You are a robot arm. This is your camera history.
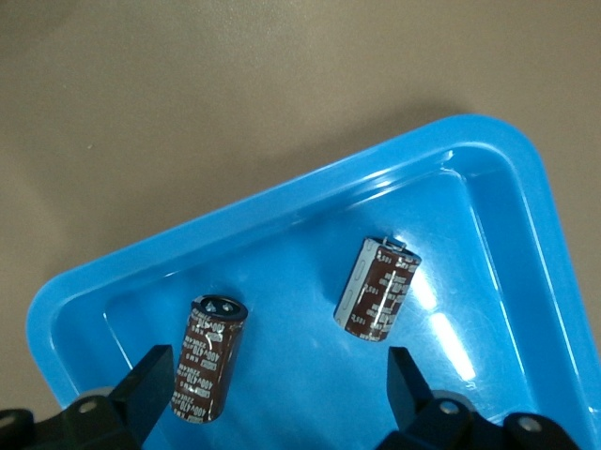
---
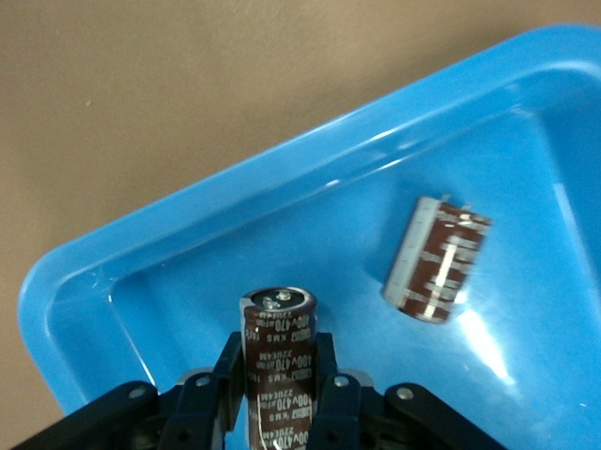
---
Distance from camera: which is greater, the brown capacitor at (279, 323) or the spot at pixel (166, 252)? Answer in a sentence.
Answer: The spot at pixel (166, 252) is more distant.
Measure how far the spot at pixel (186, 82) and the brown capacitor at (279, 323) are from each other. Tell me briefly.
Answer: 11.3 cm
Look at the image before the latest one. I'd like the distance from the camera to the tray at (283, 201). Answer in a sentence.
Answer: It's 16.5 cm away.
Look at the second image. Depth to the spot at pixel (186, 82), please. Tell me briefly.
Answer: Estimated at 16.2 cm.
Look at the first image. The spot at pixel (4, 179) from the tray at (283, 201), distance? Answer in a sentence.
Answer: My estimate is 16.0 cm.
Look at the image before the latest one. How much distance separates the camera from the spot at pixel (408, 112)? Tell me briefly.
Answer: 18.6 cm, roughly.
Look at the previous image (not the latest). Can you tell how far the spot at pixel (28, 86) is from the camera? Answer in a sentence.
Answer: I'd estimate 18.9 cm.
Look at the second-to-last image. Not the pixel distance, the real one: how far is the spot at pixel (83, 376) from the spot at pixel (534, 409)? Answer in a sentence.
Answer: My estimate is 25.6 cm.
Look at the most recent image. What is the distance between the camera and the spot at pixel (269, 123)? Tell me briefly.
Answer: Roughly 16.2 cm.
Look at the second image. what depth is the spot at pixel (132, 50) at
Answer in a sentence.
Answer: Its depth is about 16.1 cm.
